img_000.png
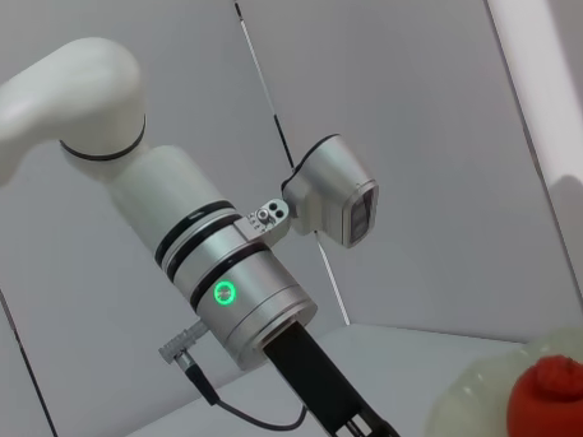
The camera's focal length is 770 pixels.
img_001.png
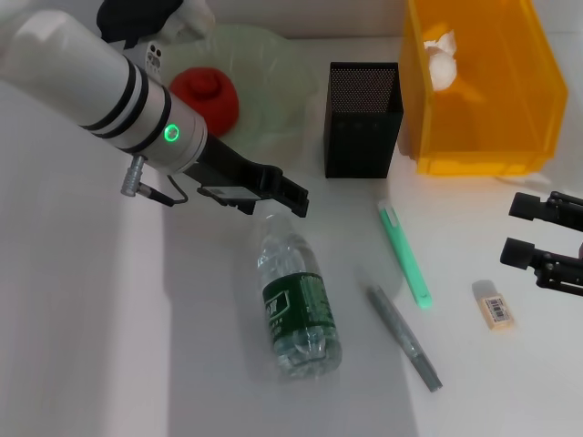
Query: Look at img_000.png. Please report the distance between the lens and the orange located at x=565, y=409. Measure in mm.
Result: It's about 517 mm away.
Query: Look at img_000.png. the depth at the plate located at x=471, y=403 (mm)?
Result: 588 mm.
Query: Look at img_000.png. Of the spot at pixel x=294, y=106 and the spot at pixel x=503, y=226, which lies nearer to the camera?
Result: Should be the spot at pixel x=503, y=226.
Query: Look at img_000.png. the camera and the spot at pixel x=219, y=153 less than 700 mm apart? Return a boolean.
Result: False
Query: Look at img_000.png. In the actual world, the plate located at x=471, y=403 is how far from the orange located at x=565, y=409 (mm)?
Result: roughly 85 mm
